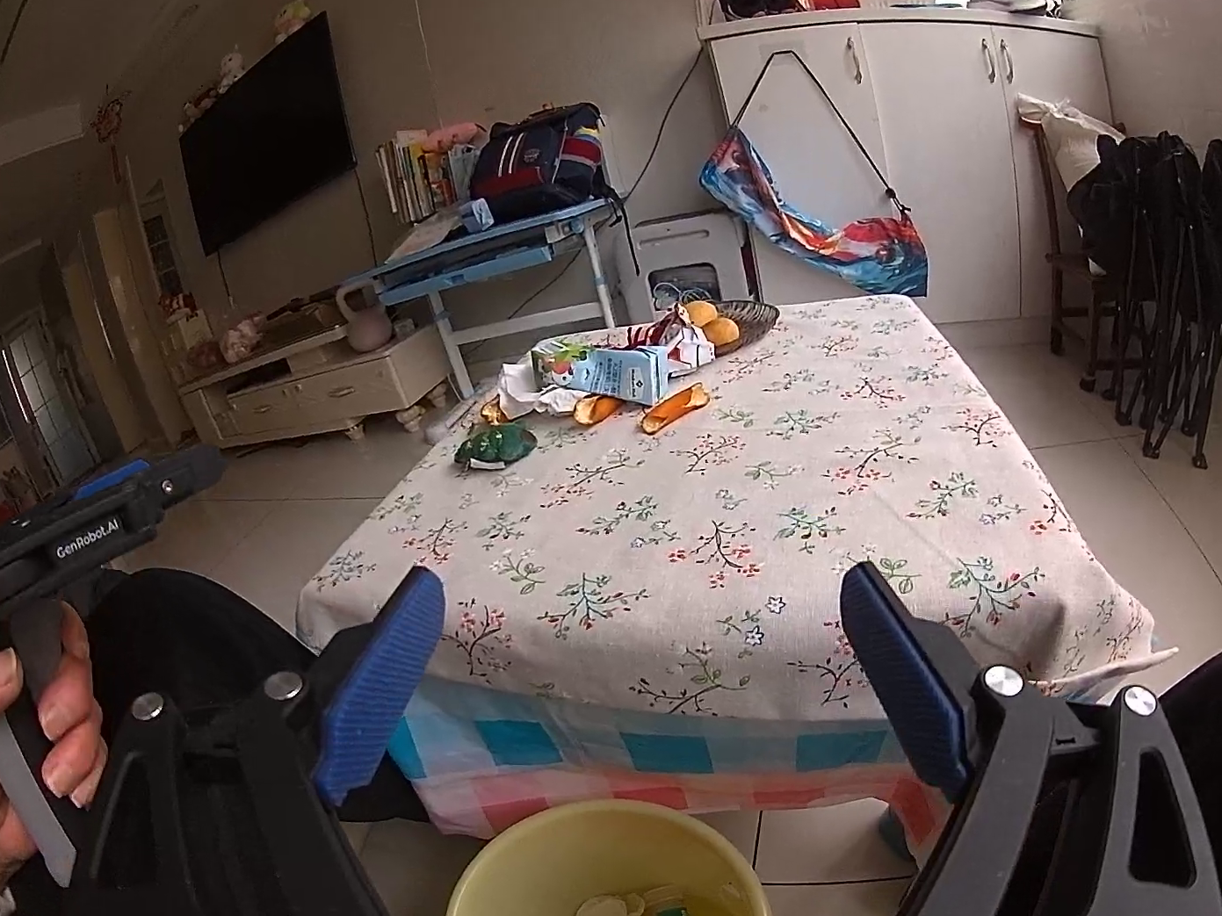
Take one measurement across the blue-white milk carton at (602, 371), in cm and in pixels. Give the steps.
Actual span: about 12.4 cm
Endpoints: (534, 365), (667, 377)
Span in pixels = sqrt((667 - 534)^2 + (377 - 365)^2) = 134 px
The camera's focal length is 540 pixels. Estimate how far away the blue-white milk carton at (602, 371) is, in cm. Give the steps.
Distance from the camera = focal length * actual span / span in pixels = 540 * 12.4 / 134 = 50.0 cm
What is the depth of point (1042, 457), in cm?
90.1
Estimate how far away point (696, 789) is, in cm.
33.7
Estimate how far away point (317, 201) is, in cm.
177.9
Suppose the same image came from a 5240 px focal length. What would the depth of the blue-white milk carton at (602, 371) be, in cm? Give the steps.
Distance from the camera = focal length * actual span / span in pixels = 5240 * 12.4 / 134 = 484.9 cm
